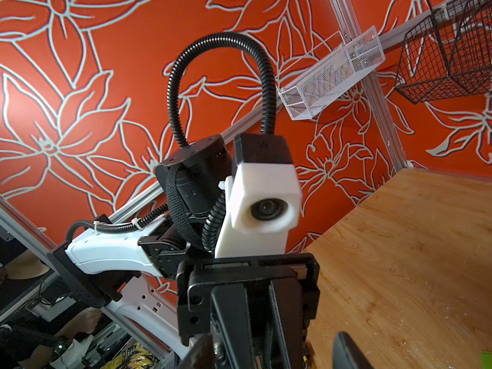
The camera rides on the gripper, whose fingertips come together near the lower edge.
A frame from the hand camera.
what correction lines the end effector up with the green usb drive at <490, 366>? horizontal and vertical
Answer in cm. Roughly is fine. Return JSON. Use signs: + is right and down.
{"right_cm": 30, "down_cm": 25}
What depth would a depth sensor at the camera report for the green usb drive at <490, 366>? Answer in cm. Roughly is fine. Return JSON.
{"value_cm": 34}
